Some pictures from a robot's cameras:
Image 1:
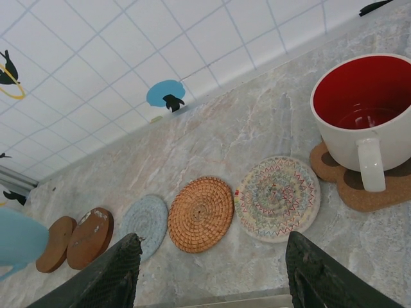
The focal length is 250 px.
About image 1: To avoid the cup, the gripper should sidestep right.
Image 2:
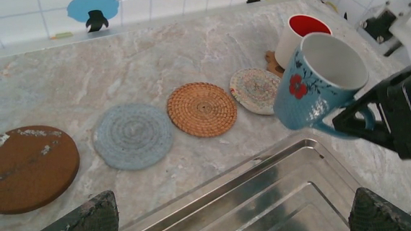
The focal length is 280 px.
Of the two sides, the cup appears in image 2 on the right.
